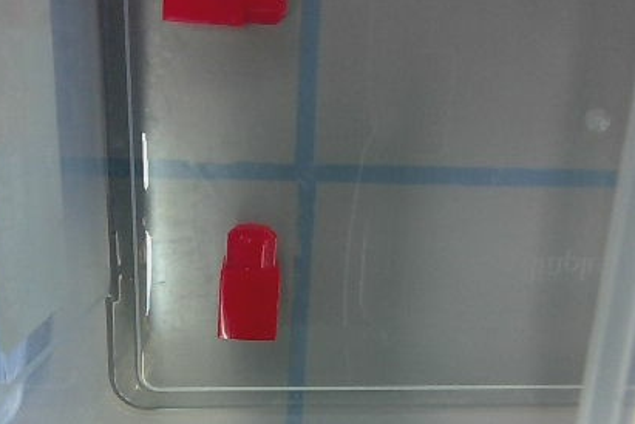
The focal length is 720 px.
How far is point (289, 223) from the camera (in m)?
0.394
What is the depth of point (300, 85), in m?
0.375
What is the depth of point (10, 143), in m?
0.263
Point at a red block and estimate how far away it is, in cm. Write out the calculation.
Pixel: (249, 271)
Edge pixels: (247, 338), (252, 224)
Size in the image = √((252 - 247)² + (338 - 224)²) = 114 px
Real size ≈ 6.0 cm
Distance = focal length × real size / size in the image = 720 × 6.0 / 114 = 37.9 cm
